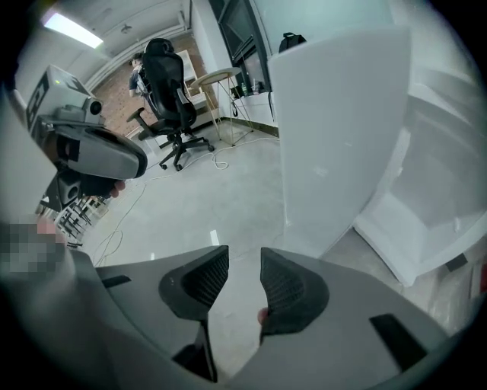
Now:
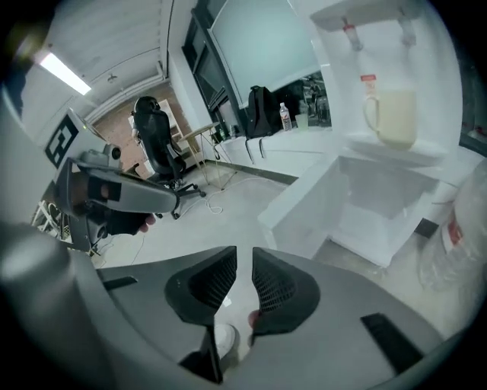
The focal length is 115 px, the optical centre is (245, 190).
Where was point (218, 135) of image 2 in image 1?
[239, 90]
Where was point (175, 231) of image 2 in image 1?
[175, 184]
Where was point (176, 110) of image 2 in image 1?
[196, 62]
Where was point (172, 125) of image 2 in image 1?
[190, 76]
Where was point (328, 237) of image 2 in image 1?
[352, 225]
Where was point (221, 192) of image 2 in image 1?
[231, 148]
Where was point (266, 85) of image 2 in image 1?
[303, 34]
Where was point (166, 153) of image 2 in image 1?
[175, 97]
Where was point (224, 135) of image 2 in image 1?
[246, 90]
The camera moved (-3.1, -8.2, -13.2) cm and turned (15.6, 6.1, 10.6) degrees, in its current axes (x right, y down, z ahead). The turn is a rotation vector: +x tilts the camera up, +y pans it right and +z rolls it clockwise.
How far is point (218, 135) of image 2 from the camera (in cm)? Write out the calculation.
Same point in image 1: (239, 90)
Lens distortion: too large to triangulate
Estimated depth ≈ 198.8 cm
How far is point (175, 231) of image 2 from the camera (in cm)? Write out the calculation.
Same point in image 1: (175, 184)
Lens distortion: too large to triangulate
Estimated depth ≈ 89.2 cm
